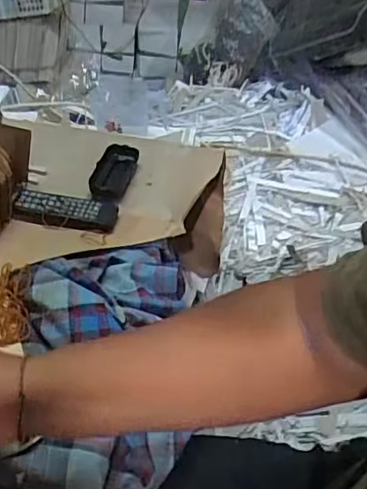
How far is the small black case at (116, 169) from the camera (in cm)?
81.4
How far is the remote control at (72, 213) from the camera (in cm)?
75.2
